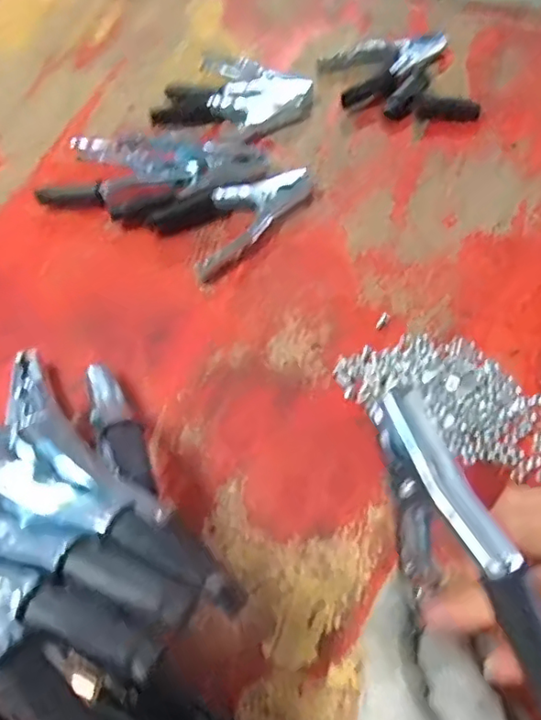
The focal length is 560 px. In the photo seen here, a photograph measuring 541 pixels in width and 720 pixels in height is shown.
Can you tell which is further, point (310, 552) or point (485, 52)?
point (485, 52)

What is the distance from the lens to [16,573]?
0.245 metres

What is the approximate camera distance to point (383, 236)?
491mm

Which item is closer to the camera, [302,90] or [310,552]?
[310,552]

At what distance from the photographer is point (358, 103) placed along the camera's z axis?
0.563 meters

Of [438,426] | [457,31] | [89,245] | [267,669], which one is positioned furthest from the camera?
[457,31]

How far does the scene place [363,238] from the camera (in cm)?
49.2

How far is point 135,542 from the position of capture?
258 millimetres

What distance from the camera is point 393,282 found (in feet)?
1.519

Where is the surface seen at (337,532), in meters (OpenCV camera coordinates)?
(0.044, 0.113, 0.367)

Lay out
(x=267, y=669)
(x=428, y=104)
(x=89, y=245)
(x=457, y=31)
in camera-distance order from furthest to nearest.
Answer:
(x=457, y=31), (x=428, y=104), (x=89, y=245), (x=267, y=669)

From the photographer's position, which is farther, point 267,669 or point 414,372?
point 414,372

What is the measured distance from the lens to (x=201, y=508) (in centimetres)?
38.1

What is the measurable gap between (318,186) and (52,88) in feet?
1.035

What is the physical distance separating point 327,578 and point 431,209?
1.078 ft

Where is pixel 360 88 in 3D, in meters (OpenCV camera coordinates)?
(0.091, -0.275, 0.570)

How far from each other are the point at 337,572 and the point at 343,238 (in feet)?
0.910

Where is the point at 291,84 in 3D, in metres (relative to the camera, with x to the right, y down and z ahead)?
(0.021, -0.275, 0.562)

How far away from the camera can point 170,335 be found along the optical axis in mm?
454

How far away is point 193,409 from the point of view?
0.421 meters

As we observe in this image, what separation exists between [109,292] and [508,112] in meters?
0.425

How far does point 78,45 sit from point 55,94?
88mm

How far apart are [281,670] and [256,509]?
3.77 inches
